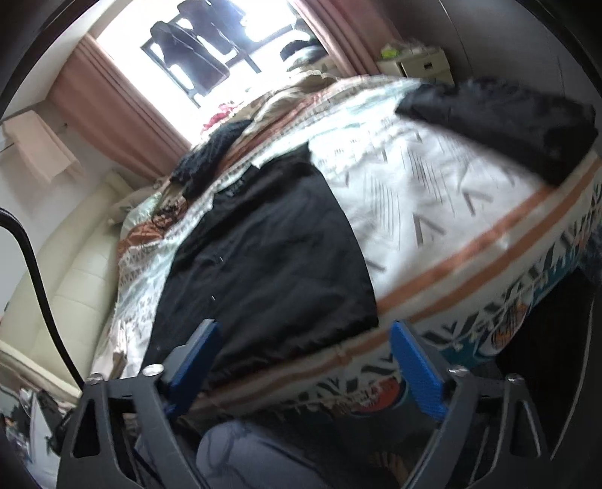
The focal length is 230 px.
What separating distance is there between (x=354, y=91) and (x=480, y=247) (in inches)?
33.24

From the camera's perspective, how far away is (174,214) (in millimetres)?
1055

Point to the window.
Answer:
(211, 41)

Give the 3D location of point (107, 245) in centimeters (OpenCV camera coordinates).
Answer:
(-134.6, -9.3, 115.4)

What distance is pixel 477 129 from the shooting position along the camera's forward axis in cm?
22.4

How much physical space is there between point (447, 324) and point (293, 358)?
0.163 meters

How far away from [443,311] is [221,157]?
1132mm

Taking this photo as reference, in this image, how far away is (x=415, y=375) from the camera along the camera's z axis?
0.252ft

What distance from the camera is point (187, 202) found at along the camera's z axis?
1.043m

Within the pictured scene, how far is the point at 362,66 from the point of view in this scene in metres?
1.155

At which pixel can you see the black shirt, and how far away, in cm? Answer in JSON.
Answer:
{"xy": [263, 256], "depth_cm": 36.3}

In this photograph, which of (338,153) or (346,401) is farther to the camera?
(338,153)

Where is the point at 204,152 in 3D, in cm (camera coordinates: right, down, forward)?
(-52.6, -56.2, 105.3)

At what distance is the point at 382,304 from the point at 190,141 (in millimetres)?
1880

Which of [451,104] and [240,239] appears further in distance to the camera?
[240,239]

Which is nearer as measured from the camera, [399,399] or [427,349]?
[427,349]

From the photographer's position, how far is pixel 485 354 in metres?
0.253

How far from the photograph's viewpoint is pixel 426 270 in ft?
0.670

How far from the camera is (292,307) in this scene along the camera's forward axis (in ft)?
0.843
